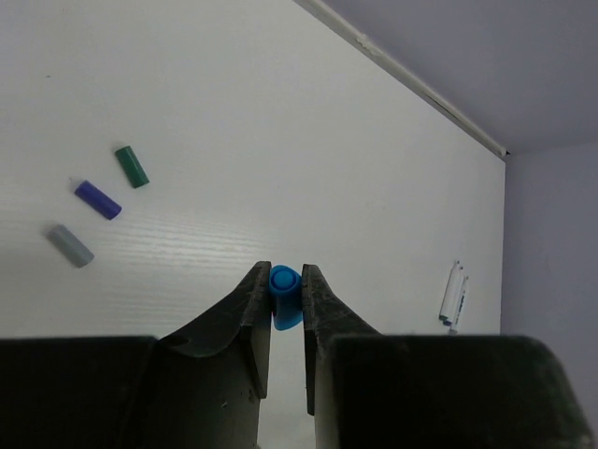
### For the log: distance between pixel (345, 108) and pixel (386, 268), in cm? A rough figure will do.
22 centimeters

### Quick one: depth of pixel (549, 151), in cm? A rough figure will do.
79 centimeters

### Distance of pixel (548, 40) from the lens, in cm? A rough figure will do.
46 centimeters

